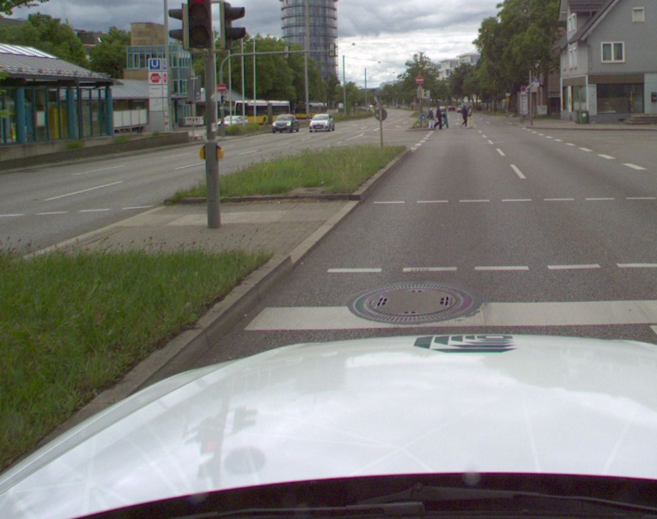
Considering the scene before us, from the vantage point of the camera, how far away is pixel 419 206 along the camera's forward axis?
9.38 meters

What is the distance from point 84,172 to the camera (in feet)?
67.5

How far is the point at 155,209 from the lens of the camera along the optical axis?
10.2 metres

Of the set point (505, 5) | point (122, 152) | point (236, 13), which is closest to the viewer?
point (236, 13)

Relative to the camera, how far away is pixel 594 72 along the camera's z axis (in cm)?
3870

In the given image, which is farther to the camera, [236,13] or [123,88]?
[123,88]

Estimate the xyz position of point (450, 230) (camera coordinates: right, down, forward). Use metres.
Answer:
(1.55, -0.33, 7.62)

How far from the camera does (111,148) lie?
93.2 feet

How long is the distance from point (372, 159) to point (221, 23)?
309 inches

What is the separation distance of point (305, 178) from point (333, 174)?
0.52 meters

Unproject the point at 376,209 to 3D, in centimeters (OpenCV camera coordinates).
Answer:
(75, -73, 928)

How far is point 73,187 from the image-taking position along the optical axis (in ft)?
50.6

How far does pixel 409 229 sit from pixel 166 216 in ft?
12.4

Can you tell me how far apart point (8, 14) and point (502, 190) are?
8.45 metres

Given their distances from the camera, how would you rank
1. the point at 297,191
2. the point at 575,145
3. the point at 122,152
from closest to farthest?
the point at 297,191 → the point at 575,145 → the point at 122,152

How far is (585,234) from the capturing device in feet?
22.7

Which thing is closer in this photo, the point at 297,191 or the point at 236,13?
the point at 236,13

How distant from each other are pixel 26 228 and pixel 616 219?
8223mm

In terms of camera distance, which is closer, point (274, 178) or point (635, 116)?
point (274, 178)

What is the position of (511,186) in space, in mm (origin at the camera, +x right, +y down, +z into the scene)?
(3469, -1277, 11093)

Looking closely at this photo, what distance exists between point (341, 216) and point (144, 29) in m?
67.3

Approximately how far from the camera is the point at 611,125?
1457 inches

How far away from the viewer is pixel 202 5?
7.52m
